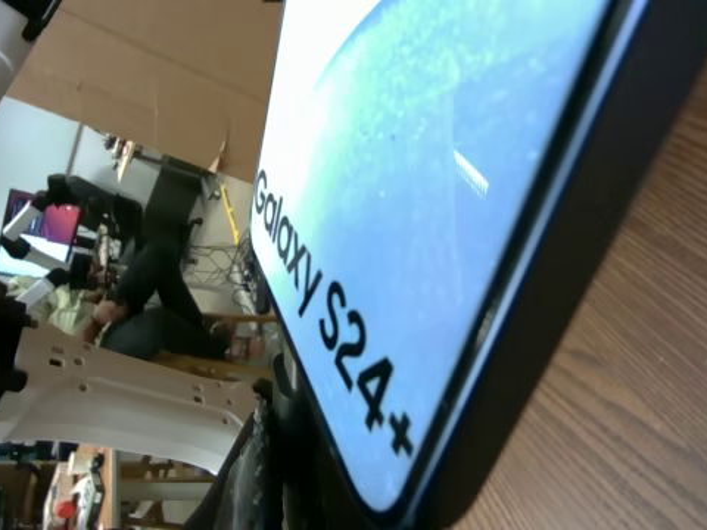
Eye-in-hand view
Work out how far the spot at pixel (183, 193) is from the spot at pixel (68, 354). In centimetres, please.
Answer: 373.1 cm
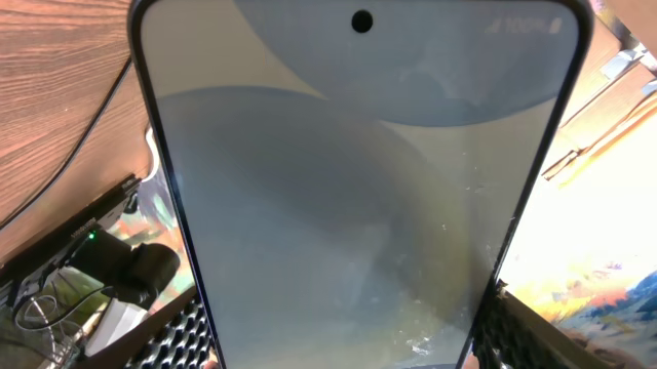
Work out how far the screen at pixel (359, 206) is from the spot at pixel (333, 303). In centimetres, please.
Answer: 2.8 cm
